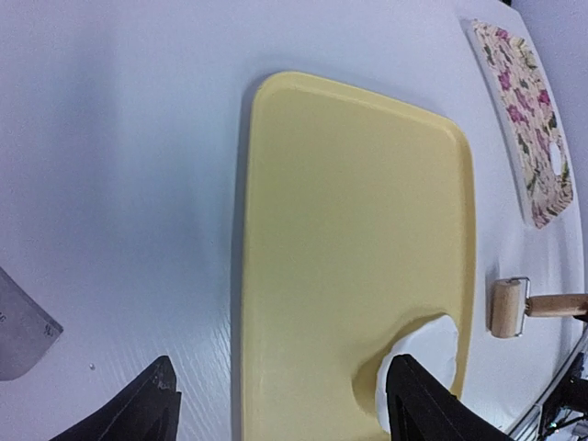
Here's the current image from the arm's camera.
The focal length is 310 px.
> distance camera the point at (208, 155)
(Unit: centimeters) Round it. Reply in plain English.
The depth of the point at (208, 155) is 20 cm.
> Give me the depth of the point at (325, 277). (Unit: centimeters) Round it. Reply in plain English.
In this image, the depth of the point at (325, 277) is roughly 22 cm.
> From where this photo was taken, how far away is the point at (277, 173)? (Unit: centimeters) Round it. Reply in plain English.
The distance from the camera to the point at (277, 173) is 21 cm.
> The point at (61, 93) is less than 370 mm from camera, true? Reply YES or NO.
YES.
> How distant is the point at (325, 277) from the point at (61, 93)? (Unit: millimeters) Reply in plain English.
The point at (61, 93) and the point at (325, 277) are 225 mm apart.
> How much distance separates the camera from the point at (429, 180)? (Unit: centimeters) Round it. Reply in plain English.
The point at (429, 180) appears at a camera distance of 26 cm.
